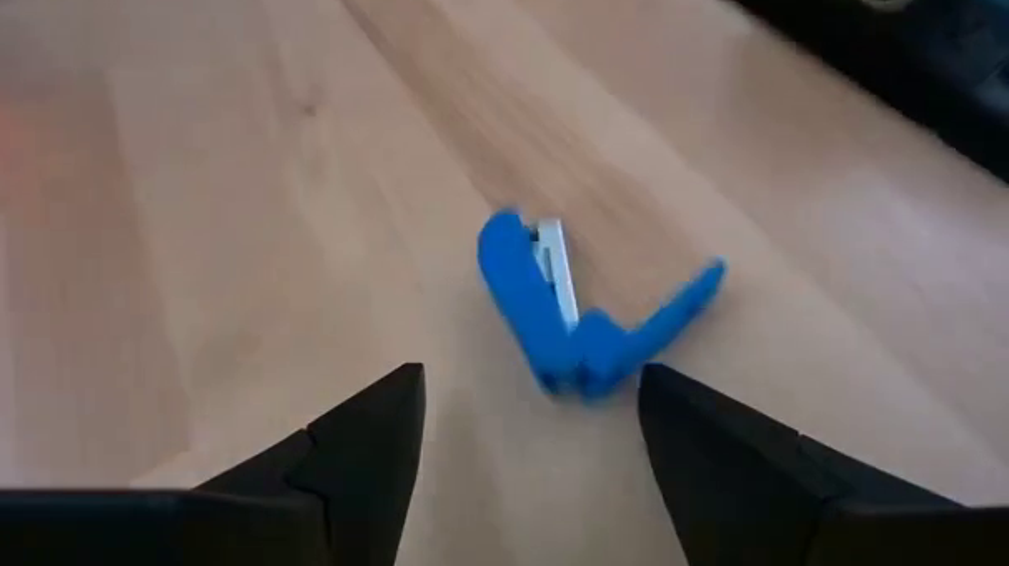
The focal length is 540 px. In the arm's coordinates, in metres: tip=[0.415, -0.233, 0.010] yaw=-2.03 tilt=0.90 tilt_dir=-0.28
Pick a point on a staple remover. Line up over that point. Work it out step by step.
Staple remover: pixel (571, 308)
Where the gripper would land: (541, 413)
Offset right in the picture ≈ 0.009 m
Offset up in the picture ≈ 0.021 m
Picture right, in the arm's axes = (cos(yaw), sin(yaw)) = (cos(-2.03), sin(-2.03)) = (-0.443, -0.896)
Picture up, in the arm's axes = (-sin(yaw), cos(yaw)) = (0.896, -0.443)
Move = offset right × picture right + offset up × picture up = 0.009 × (-0.443, -0.896) + 0.021 × (0.896, -0.443) = (0.015, -0.017) m
Target = tip + move = (0.415, -0.233) + (0.015, -0.017) = (0.430, -0.250) m
Length of the move = √(0.015² + (-0.017)²) = 0.023 m
Lined up before moving (within 0.02 m)? 0.023 ≥ 0.02, so no
